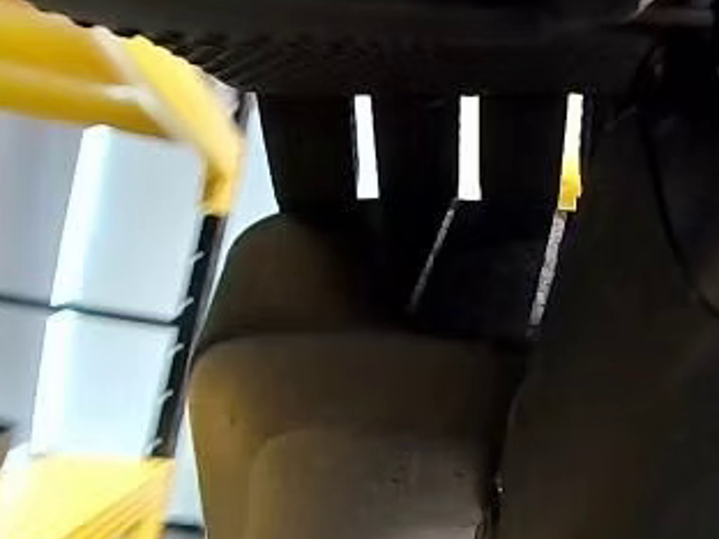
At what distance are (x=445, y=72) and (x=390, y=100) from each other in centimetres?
2.7

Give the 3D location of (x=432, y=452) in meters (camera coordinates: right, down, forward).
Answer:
(0.010, 0.027, 0.101)

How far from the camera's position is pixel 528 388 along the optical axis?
8.7 centimetres

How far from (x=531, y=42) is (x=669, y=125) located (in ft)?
0.052

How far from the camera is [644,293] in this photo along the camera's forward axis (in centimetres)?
6.8

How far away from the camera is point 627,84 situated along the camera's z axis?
6.9cm

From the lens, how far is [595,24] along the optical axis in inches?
2.42

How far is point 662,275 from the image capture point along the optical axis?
0.065 metres

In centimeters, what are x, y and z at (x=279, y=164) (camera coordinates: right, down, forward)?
(-1.4, -1.8, 12.3)

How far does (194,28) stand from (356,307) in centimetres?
5.1

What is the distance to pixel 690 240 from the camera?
0.063 meters

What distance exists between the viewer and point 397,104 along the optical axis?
0.350 ft

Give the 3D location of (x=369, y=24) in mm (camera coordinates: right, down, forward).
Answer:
(1, -22, 62)

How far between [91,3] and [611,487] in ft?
0.235

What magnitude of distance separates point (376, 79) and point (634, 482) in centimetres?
5.5

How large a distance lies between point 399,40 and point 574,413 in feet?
0.149

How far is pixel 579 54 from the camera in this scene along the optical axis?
0.231 ft

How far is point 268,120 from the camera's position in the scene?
117mm
